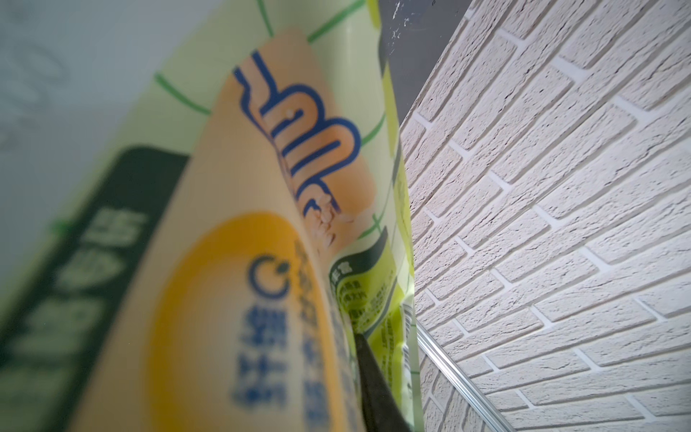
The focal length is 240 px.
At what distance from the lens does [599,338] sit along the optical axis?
444 mm

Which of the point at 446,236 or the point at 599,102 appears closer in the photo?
the point at 599,102

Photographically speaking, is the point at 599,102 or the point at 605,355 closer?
the point at 599,102

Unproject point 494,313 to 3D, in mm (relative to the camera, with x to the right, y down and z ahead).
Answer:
(365, 215, 547)

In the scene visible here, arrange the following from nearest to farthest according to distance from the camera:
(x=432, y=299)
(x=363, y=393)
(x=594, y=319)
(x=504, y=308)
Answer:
(x=363, y=393) → (x=594, y=319) → (x=504, y=308) → (x=432, y=299)

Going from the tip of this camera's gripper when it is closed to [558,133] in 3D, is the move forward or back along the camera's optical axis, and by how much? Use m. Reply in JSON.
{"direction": "forward", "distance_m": 0.293}

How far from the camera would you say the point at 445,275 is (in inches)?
23.14

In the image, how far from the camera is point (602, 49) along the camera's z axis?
1.102ft

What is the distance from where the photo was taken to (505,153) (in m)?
0.438

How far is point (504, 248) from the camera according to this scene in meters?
0.489

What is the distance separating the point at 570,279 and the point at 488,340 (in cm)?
22.7

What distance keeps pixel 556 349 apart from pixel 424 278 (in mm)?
277

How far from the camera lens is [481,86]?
0.430 meters

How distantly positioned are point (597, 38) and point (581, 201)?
220 millimetres

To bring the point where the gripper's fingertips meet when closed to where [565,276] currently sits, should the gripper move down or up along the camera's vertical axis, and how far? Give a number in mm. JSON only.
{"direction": "down", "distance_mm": 59}

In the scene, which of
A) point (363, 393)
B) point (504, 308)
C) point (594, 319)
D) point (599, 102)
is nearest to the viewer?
point (363, 393)

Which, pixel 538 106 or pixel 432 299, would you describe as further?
pixel 432 299

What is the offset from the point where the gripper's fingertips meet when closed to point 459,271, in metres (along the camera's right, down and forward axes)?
(0.289, 0.078, 0.469)

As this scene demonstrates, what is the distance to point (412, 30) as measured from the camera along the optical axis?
0.286 metres

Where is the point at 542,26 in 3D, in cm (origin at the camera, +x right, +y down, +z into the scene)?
(31.4, -25.8, 36.1)

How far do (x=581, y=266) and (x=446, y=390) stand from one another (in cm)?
46.0

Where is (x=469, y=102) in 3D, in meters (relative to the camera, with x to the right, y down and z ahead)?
(0.253, -0.189, 0.448)

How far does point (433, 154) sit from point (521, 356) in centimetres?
46.9

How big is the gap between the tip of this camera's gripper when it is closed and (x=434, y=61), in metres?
0.413

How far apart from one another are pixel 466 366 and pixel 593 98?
61.4cm

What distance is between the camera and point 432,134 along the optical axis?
19.83 inches

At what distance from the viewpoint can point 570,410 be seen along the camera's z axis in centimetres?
52.2
